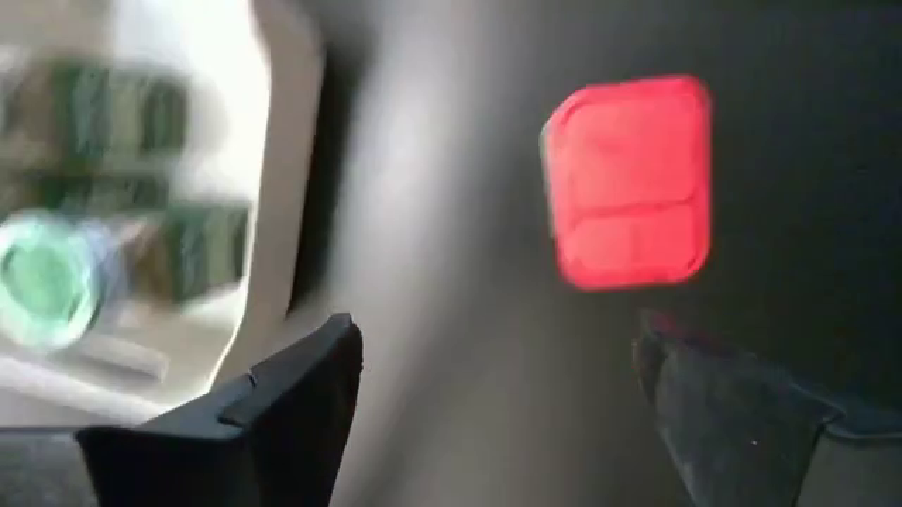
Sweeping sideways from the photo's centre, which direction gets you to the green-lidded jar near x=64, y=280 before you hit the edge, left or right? left
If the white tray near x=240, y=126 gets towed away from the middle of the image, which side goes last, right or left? right
